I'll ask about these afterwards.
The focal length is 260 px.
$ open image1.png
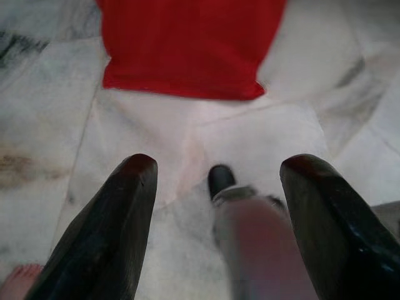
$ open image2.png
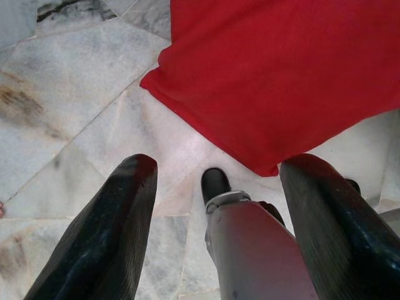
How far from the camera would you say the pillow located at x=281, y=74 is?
0.300 m
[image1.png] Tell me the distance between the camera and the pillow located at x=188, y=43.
0.439 m
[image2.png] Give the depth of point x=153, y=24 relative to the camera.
0.604 m
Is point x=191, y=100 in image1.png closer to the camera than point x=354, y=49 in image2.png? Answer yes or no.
No
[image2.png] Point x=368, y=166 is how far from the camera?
0.592 m
